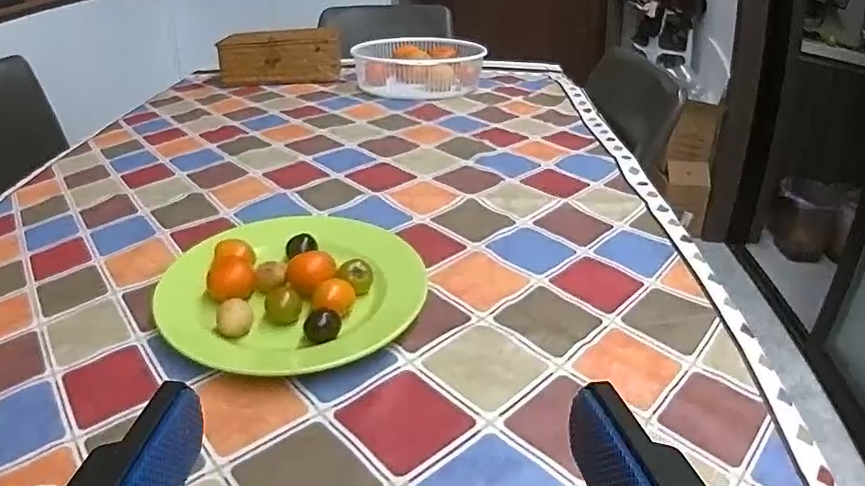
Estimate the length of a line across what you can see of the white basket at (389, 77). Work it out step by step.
Real size ≈ 22.9 cm
Opposite edges: (356, 68), (482, 68)
Size in pixels = 482 − 356 = 126 px
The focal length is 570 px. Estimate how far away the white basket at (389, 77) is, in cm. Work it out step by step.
Distance = focal length × real size / size in pixels = 570 × 22.9 / 126 = 103.6 cm
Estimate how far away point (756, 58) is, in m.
1.583
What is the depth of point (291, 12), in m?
2.040
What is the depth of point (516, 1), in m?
2.366
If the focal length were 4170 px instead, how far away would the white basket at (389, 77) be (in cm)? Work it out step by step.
Distance = focal length × real size / size in pixels = 4170 × 22.9 / 126 = 757.9 cm
